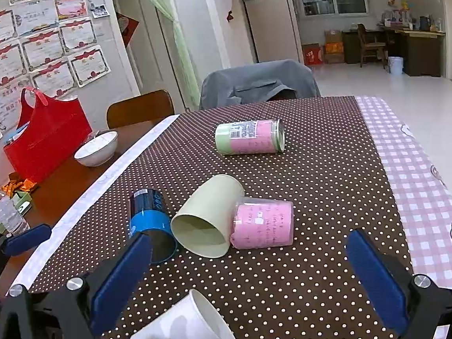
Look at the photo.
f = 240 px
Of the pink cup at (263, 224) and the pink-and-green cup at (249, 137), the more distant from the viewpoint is the pink-and-green cup.
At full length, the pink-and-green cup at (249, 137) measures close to 14.0 centimetres.
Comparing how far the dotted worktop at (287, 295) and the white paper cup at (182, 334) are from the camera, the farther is the dotted worktop.
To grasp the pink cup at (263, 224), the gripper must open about 6.9 centimetres.
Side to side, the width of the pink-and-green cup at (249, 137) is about 6.7 centimetres.
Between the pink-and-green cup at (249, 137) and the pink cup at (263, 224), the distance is 23.1 centimetres.
